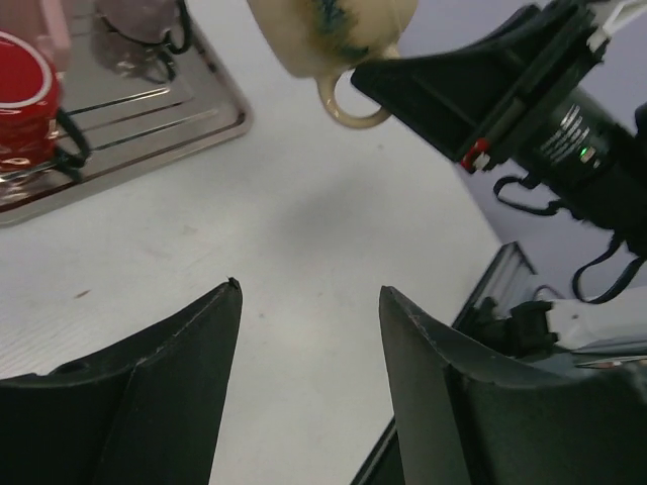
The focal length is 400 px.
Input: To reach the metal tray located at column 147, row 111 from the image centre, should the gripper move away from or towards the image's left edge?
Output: towards
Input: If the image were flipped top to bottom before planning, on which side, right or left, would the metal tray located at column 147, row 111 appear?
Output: left
